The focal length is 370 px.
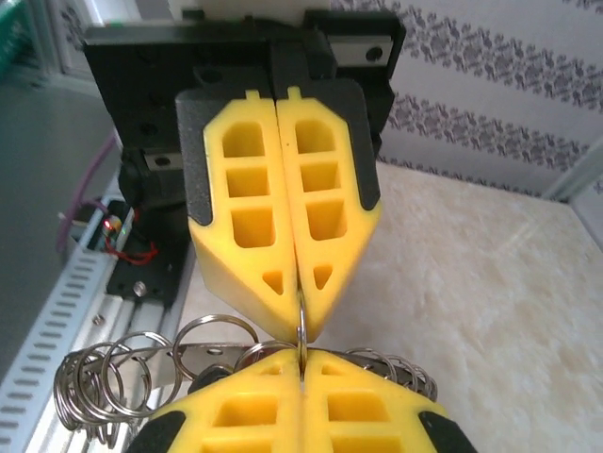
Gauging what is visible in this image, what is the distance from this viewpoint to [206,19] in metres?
0.12

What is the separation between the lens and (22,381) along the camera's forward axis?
0.31 meters

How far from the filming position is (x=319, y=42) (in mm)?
112

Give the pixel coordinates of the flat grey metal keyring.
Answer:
(193, 351)

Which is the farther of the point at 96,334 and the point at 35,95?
the point at 35,95

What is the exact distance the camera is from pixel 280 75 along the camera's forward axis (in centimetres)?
10.5

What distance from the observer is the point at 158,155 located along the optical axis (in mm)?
142

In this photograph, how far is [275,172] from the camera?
9.7cm

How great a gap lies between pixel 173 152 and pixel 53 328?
11.91 inches

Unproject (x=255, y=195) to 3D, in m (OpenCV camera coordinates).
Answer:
(-0.013, -0.010, 0.103)

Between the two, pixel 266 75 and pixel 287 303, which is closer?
pixel 287 303

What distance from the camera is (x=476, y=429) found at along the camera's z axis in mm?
391

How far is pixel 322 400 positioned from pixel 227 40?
9.9 centimetres

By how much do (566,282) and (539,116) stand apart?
12.43 inches

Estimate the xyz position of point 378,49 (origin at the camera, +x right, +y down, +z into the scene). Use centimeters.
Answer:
(2.6, -6.2, 12.7)

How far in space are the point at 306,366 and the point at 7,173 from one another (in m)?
0.52

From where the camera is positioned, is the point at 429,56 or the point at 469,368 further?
the point at 429,56

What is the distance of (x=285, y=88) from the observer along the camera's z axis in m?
0.10
